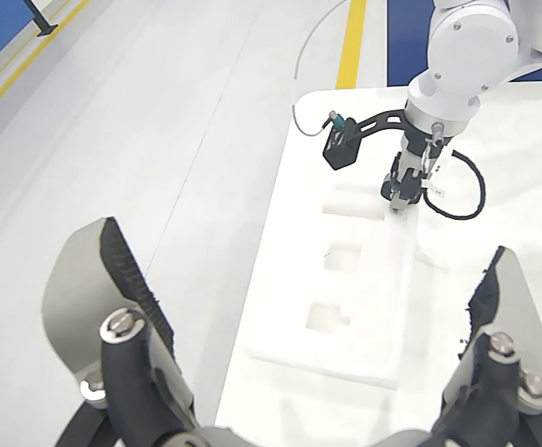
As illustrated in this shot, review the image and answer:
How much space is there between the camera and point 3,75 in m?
2.761

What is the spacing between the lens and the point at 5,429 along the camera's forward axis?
46.77 inches

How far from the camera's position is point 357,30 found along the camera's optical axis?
1.932 m

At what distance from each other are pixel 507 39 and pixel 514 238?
311mm

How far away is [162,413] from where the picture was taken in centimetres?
7.2

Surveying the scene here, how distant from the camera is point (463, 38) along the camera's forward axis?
278 millimetres

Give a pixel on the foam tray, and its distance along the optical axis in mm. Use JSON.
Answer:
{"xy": [372, 334], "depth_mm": 413}

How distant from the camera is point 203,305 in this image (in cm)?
124.8

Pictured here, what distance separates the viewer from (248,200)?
1450mm

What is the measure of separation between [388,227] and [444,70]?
249mm

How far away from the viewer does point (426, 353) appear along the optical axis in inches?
16.47

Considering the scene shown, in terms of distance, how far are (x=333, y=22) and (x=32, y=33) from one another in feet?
8.281

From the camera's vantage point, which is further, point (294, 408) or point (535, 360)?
point (294, 408)

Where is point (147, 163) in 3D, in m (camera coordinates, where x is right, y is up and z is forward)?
(-0.587, 0.285, 1.737)

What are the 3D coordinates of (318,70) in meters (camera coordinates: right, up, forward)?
(0.249, 0.803, 1.815)

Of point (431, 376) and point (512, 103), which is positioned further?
point (512, 103)

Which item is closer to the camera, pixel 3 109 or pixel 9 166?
pixel 9 166

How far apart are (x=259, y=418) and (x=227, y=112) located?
1608 millimetres
